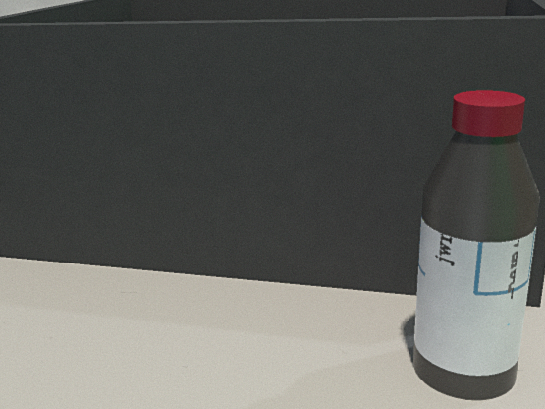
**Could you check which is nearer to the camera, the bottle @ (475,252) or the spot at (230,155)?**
bottle @ (475,252)

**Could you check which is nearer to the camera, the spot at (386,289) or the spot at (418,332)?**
spot at (418,332)

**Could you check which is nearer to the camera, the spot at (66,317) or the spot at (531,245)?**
spot at (531,245)

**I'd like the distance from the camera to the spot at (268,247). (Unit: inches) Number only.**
16.6

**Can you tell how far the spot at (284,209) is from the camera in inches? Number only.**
16.1

